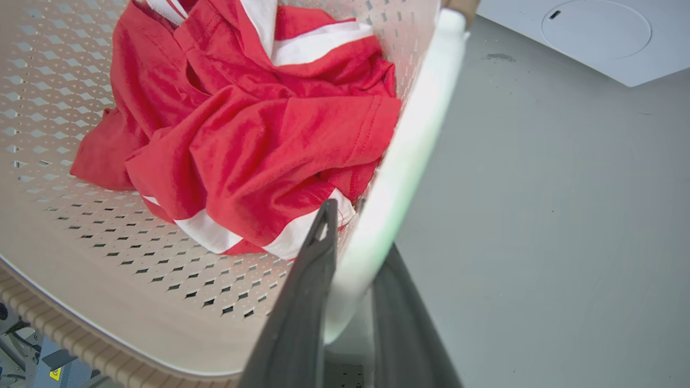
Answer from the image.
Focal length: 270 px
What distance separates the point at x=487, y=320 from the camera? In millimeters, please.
297 millimeters

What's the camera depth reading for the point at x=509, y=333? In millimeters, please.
296 millimeters

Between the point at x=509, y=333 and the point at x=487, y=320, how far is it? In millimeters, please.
30 millimeters

